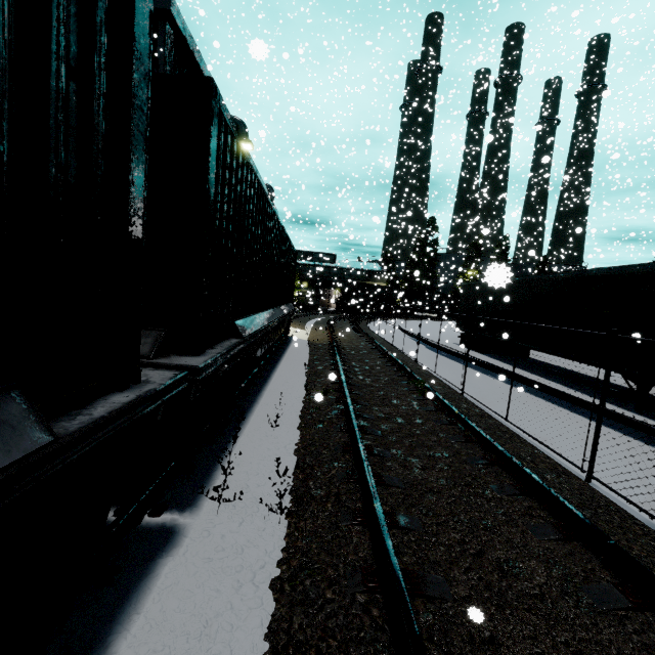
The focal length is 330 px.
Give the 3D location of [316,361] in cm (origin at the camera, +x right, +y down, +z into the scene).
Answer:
(-36, 114, 1091)

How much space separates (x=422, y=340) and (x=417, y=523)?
19.0 m

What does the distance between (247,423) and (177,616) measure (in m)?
3.12

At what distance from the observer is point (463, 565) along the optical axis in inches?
111

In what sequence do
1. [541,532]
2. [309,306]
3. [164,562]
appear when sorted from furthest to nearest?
1. [309,306]
2. [541,532]
3. [164,562]

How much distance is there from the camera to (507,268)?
222cm

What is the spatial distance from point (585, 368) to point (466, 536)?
15.3m

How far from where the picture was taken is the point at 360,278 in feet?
200

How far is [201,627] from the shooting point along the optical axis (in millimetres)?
2090

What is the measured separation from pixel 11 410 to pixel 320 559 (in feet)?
8.19

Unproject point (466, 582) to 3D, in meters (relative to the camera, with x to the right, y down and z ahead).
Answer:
(1.12, 2.06, 2.65)

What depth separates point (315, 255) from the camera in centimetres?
6331

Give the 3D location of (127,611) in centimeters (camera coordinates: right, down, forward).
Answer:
(-128, 182, 210)

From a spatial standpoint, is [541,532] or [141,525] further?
[541,532]

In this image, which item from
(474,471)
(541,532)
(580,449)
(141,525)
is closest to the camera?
(141,525)

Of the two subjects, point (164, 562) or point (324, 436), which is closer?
point (164, 562)

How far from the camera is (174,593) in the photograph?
90.3 inches

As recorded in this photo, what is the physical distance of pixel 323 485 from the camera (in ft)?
12.6

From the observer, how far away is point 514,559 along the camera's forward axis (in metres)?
2.95

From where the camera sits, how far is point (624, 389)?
35.8 ft

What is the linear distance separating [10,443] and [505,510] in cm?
431

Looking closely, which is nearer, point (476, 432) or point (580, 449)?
point (476, 432)

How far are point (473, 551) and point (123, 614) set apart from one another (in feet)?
9.18
